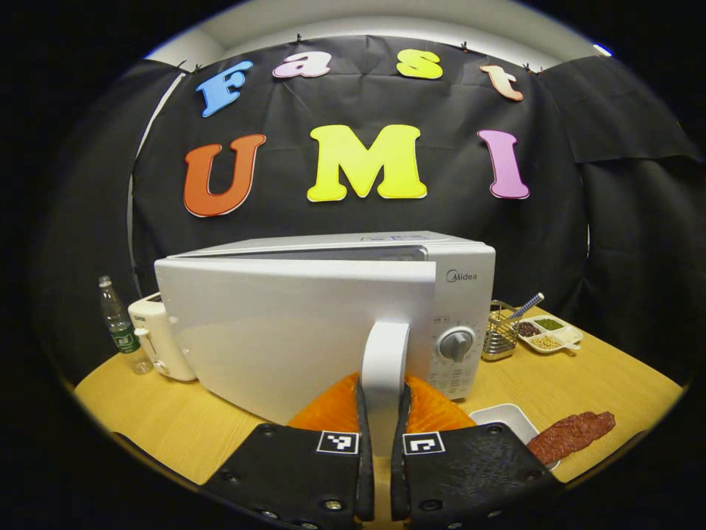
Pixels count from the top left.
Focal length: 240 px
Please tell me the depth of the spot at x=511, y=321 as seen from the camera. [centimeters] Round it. 31 cm.
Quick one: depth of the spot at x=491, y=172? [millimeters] Roughly 585 mm.
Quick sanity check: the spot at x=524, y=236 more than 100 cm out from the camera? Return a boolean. false
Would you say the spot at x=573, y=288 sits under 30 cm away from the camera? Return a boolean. false
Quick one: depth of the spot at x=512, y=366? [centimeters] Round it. I'd say 29 cm.
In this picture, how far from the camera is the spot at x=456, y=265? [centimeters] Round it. Roughly 19 cm from the viewpoint.
